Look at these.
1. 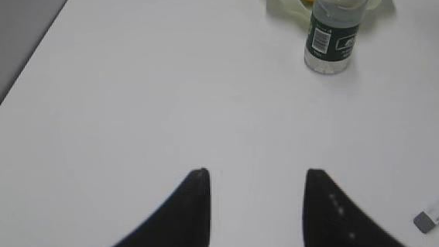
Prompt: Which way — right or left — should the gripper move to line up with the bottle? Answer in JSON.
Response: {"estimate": "right"}

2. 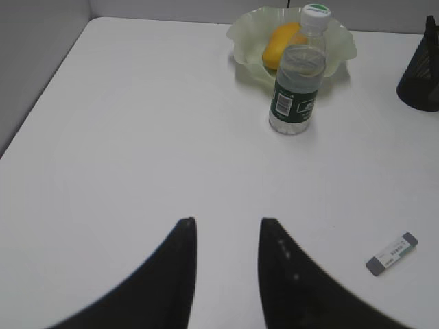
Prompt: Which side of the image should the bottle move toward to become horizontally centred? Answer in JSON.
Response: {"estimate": "left"}

